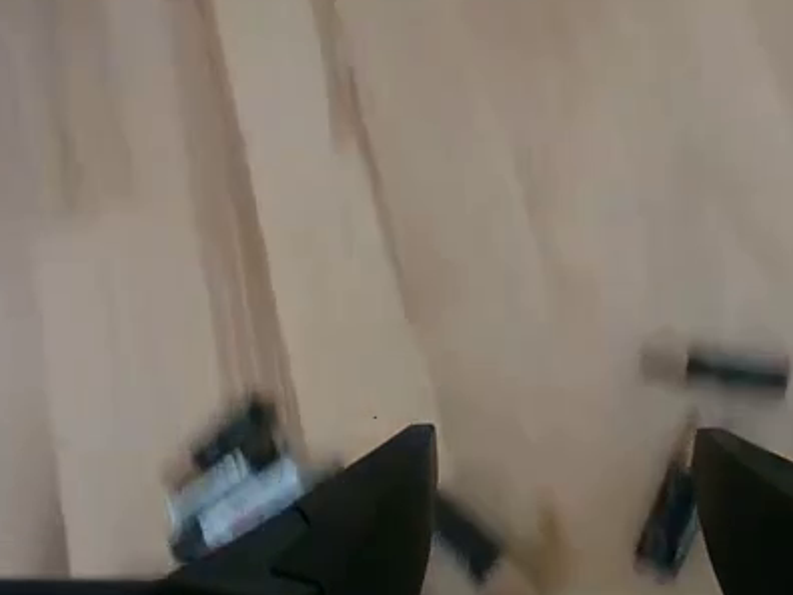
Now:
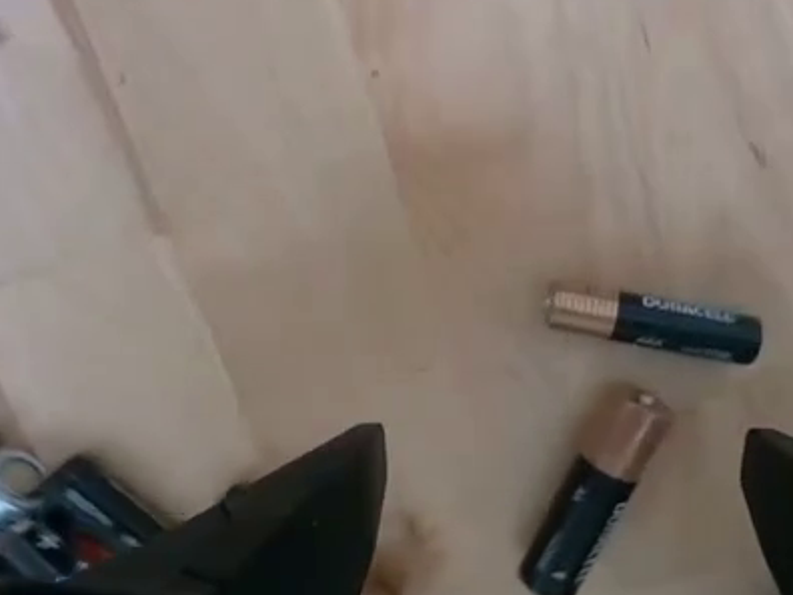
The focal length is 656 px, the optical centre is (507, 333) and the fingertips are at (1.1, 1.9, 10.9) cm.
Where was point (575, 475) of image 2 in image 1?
[669, 481]
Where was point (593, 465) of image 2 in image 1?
[682, 473]
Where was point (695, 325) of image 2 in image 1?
[740, 365]
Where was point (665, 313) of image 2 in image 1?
[720, 355]
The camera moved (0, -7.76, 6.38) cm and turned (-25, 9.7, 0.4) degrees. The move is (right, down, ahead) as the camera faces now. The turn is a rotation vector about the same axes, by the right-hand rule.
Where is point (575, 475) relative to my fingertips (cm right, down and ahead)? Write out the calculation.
In image 1: (669, 481)
Lens distortion: small
Corrected for the turn = (669, 481) rotated by (25, -9.7, -0.4) degrees = (553, 189)
Disparity in y = 189 - 475 = -286 px
Pixels from centre = 189 - 333 = -144 px
Depth = (focal length × move down - pixels from centre × move ahead) / disparity = (656 × (-7.76) - (-144) × 6.38) / (-286) = (-5090.56 - (-918.72)) / (-286) = -4171.84 / (-286) = 14.6 cm
Right of the camera = (x - centre x) × depth / focal length = (575 - 507) × 14.6 / 656 = 1.5 cm
Down from the camera = (y - centre y) × depth / focal length = (475 - 333) × 14.6 / 656 = 3.2 cm
Offset = (right, down, depth) - fingertips = (1.5, 3.2, 14.6) - (1.1, 1.9, 10.9) = (0.4, 1.3, 3.7) cm
Would the fingertips close on that exact spot? no
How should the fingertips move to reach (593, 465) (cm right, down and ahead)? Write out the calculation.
In image 1: (682, 473)
Lens distortion: small
Corrected for the turn = (682, 473) rotated by (25, -9.7, -0.4) degrees = (566, 181)
Disparity in y = 181 - 465 = -284 px
Pixels from centre = 181 - 333 = -152 px
Depth = (focal length × move down - pixels from centre × move ahead) / disparity = (656 × (-7.76) - (-152) × 6.38) / (-284) = (-5090.56 - (-969.76)) / (-284) = -4120.8 / (-284) = 14.5 cm
Right of the camera = (x - centre x) × depth / focal length = (593 - 507) × 14.5 / 656 = 1.9 cm
Down from the camera = (y - centre y) × depth / focal length = (465 - 333) × 14.5 / 656 = 2.9 cm
Offset = (right, down, depth) - fingertips = (1.9, 2.9, 14.5) - (1.1, 1.9, 10.9) = (0.8, 1.0, 3.6) cm
Would the fingertips close on that exact spot? no
